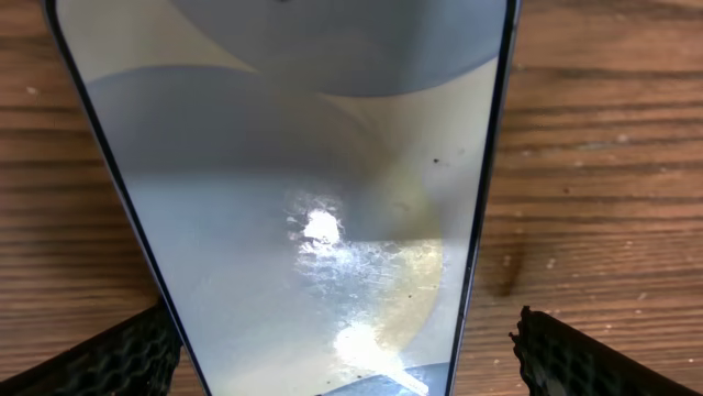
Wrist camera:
L/R offset to the phone located at (293,116) (millimetres; count left as positive) = 11
